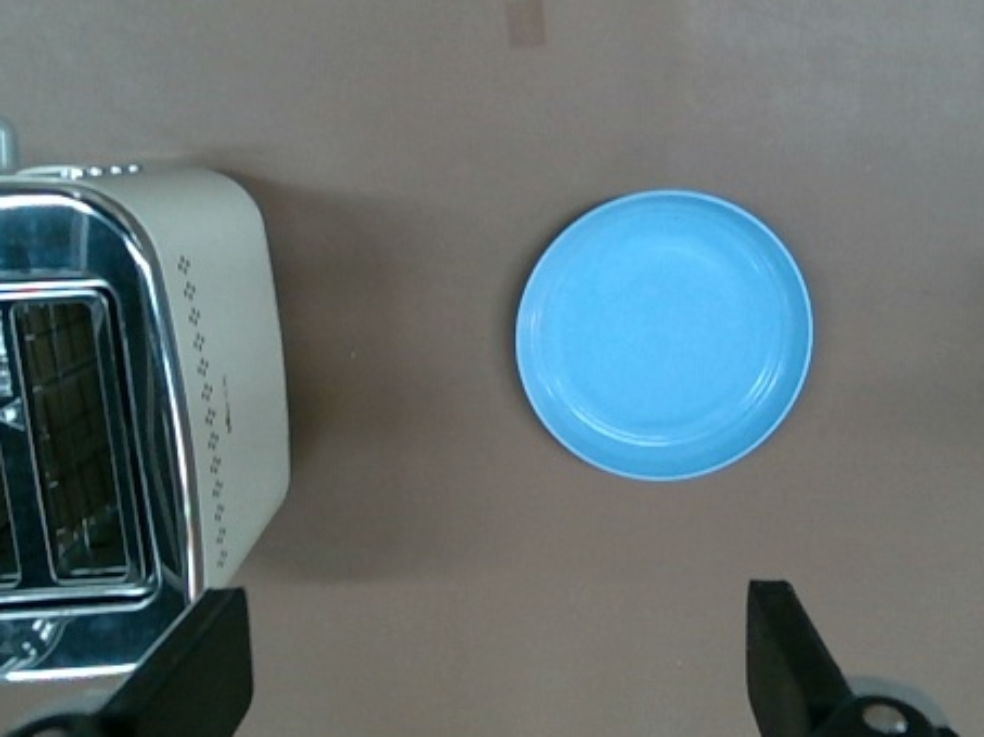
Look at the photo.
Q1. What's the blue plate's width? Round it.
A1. About 0.20 m.

